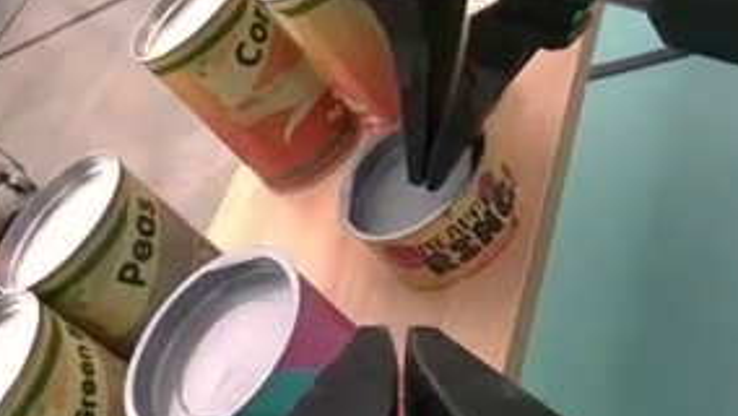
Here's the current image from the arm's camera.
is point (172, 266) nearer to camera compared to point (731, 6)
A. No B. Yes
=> A
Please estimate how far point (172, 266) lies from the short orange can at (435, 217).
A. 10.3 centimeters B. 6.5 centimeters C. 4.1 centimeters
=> A
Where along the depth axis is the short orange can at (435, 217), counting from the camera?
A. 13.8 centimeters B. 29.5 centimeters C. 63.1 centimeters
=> B
